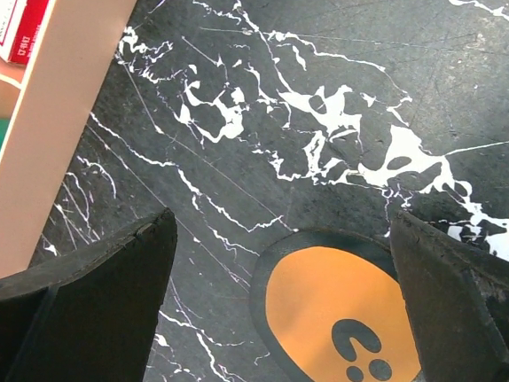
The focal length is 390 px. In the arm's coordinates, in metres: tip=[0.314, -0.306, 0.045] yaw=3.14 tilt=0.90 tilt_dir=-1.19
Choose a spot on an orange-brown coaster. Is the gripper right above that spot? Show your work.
Orange-brown coaster: pixel (327, 304)
Where the gripper would land: (309, 208)
Error right in the picture ≈ 0.009 m
Error up in the picture ≈ -0.044 m
Picture right, in the arm's axes = (cos(yaw), sin(yaw)) = (cos(3.14), sin(3.14)) = (-1.000, 0.002)
Picture up, in the arm's axes = (-sin(yaw), cos(yaw)) = (-0.002, -1.000)
Move = error right · picture right + error up · picture up = 0.009 · (-1.000, 0.002) + (-0.044) · (-0.002, -1.000) = (-0.009, 0.044) m
Goal = tip + move = (0.314, -0.306) + (-0.009, 0.044) = (0.305, -0.262) m
Distance to move = √((-0.009)² + 0.044²) = 0.045 m
Lined up (within 0.02 m)? 0.045 ≥ 0.02, so no
